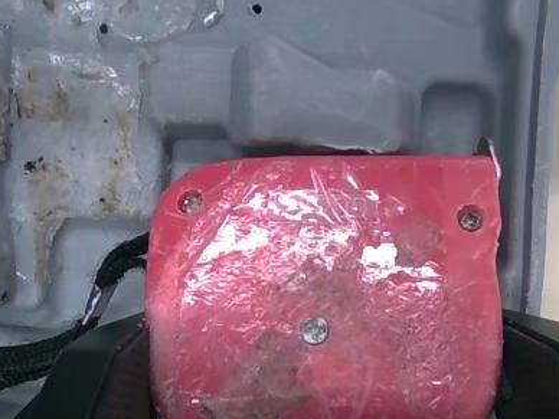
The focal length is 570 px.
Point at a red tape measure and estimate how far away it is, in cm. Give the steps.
Location: (322, 346)
Edges: (150, 334), (500, 334)
Size in pixels = 500 - 150 = 350 px
Physical size ~ 5.4 cm
Depth = focal length * physical size / size in pixels = 570 * 5.4 / 350 = 8.8 cm
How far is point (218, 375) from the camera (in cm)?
8.7
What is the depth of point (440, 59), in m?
0.108
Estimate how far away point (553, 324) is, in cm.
8.9
